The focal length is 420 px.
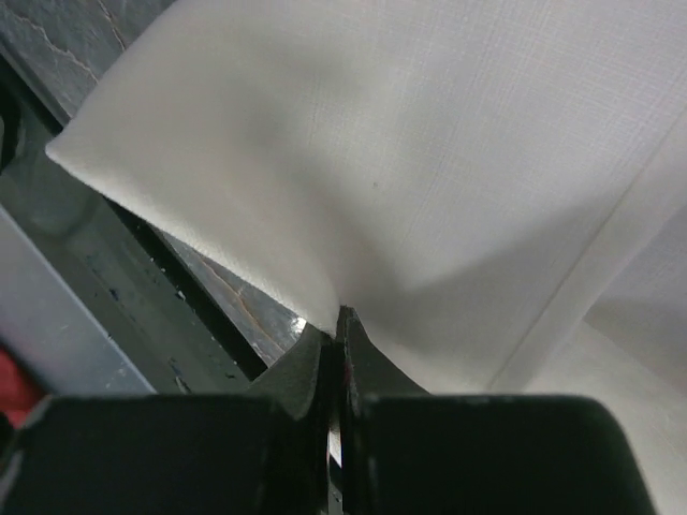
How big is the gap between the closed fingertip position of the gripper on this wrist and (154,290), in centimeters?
14.3

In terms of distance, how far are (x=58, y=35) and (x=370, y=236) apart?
0.547 feet

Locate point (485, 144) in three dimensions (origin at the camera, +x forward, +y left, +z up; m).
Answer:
(0.110, -0.038, 0.030)

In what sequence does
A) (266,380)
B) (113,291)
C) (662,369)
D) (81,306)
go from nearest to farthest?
(266,380), (662,369), (113,291), (81,306)

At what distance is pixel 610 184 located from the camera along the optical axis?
101 mm

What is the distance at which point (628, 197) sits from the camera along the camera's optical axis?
100mm

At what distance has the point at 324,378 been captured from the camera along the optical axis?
0.09 metres

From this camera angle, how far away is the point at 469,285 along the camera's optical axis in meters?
0.13

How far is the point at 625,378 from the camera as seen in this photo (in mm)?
121

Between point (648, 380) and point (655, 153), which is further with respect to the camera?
point (648, 380)

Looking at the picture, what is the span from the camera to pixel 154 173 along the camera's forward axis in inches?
4.26

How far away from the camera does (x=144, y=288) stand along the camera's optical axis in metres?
0.25

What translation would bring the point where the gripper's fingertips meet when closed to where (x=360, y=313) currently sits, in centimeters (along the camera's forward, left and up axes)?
(0.3, -0.9, 0.1)

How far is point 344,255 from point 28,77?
196 millimetres

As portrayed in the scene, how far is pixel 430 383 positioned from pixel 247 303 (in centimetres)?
9.5

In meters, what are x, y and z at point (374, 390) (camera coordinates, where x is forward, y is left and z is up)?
(0.078, -0.006, -0.025)

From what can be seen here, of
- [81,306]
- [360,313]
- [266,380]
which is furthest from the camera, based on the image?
[81,306]

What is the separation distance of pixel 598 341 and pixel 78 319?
0.34 m

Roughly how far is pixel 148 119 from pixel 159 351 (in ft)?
0.67

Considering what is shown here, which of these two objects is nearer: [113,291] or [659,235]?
[659,235]

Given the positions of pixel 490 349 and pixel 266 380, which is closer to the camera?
pixel 266 380

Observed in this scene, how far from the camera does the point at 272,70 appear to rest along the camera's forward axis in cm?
12.1

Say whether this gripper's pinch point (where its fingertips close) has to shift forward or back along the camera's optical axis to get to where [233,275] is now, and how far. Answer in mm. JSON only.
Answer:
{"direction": "forward", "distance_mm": 50}

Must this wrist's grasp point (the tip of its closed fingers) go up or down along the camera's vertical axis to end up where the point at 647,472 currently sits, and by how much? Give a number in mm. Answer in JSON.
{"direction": "down", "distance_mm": 47}

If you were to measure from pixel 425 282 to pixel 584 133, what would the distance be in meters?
0.06

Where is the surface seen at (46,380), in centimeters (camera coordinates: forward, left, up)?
(46.9, 33.3, -13.8)

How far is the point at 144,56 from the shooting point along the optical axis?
0.353 feet
